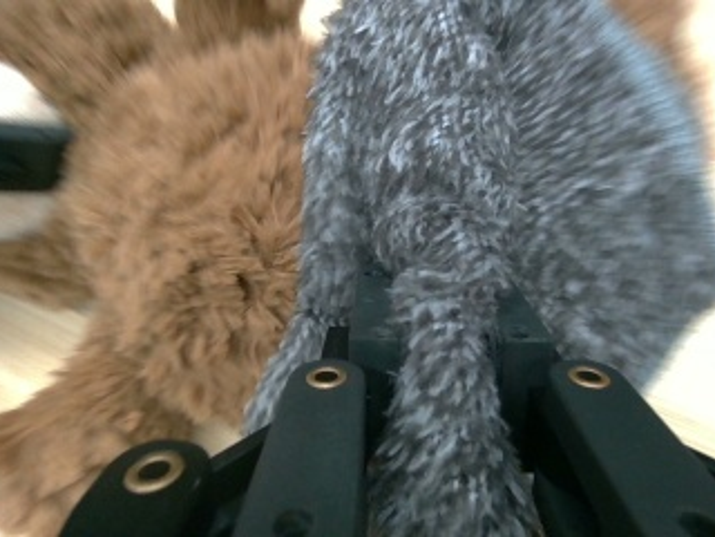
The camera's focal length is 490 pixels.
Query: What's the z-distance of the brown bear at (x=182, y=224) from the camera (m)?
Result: 0.159 m
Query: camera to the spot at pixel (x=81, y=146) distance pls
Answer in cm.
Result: 16.8 cm
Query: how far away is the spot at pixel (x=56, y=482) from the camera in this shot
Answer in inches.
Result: 6.1 in
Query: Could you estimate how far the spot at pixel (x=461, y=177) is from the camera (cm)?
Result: 9.2 cm
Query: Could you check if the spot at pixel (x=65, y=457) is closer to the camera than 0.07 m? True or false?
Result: false
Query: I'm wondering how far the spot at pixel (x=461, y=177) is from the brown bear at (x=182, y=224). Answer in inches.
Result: 4.0 in
